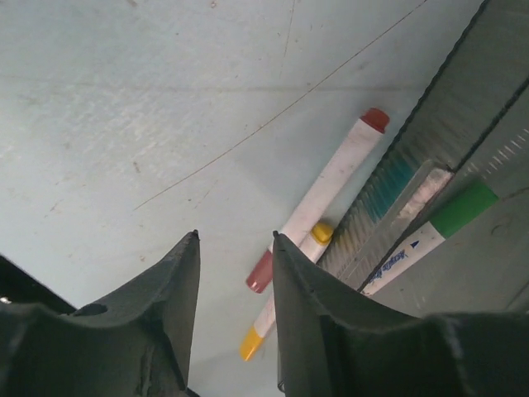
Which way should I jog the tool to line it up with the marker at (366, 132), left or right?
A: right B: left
A
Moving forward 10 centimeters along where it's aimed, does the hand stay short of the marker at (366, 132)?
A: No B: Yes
A
